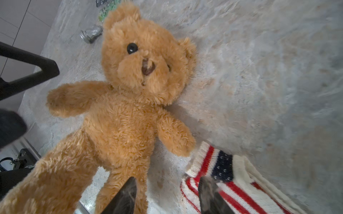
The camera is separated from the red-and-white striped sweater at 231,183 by 15.4 cm.
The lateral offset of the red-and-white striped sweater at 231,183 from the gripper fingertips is 8.7 cm to the right.
